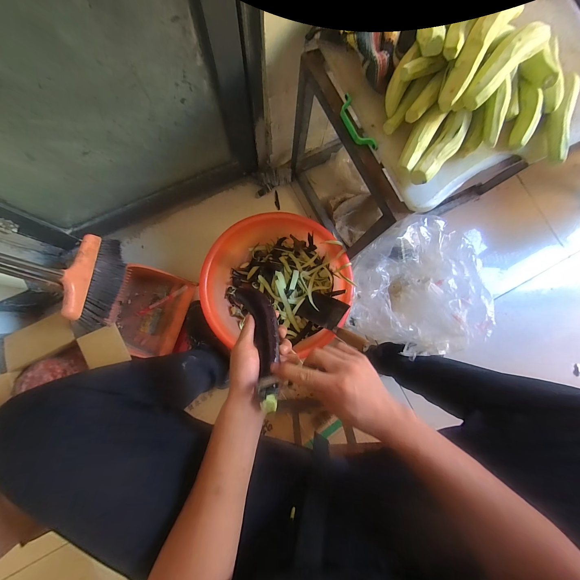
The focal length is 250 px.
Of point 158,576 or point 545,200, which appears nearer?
point 158,576

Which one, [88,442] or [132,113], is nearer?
[88,442]

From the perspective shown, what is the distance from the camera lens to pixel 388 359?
73.3cm

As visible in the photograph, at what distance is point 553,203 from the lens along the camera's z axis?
1.09 meters

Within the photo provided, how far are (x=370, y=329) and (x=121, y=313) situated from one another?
799mm

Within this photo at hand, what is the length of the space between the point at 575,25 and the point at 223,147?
854 millimetres

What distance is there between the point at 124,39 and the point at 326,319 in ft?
2.24

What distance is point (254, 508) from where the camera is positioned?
36.4cm

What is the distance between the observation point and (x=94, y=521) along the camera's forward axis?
29.5 centimetres

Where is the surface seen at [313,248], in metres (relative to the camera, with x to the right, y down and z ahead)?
(0.074, -0.135, 0.818)

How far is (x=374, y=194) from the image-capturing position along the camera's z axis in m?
0.52

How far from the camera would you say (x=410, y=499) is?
372 mm

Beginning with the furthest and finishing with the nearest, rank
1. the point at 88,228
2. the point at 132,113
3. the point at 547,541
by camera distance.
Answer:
the point at 88,228
the point at 132,113
the point at 547,541

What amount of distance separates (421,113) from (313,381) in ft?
1.59

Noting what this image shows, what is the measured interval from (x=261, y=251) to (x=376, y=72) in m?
0.55

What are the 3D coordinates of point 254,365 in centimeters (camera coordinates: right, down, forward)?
(-4.9, 10.3, 34.5)

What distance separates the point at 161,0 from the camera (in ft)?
1.27

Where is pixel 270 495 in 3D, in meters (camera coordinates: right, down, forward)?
(-0.029, 0.308, 0.378)

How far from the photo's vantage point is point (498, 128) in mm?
447

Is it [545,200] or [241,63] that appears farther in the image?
[545,200]

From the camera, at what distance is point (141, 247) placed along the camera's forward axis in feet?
2.87

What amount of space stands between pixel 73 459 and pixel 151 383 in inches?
4.80

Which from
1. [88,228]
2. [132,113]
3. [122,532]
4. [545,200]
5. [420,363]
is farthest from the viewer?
[545,200]
